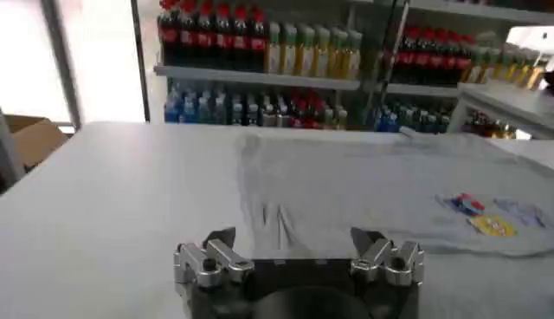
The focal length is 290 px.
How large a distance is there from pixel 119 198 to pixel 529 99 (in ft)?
4.50

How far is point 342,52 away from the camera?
4.081 ft

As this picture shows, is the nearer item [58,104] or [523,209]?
[523,209]

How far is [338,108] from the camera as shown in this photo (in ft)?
4.65

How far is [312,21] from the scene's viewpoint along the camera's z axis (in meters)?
1.48

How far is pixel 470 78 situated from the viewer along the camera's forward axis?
1381 mm

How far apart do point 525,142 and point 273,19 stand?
3.919 feet

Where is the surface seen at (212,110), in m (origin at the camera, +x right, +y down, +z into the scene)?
(-0.295, -0.237, 1.287)

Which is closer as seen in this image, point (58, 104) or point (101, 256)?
point (101, 256)

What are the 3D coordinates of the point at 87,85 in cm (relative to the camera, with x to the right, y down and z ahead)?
(-118.7, -48.6, 176.8)

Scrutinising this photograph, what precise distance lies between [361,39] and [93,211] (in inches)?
50.28

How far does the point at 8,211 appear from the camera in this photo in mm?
289

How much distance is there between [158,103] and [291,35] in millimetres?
682

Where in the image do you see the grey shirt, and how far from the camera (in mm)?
(372, 182), 413 mm

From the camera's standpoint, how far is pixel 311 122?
1356mm

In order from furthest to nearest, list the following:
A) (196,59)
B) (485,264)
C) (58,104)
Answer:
(58,104)
(196,59)
(485,264)

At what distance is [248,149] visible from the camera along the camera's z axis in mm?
461

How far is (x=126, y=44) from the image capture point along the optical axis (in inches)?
66.54
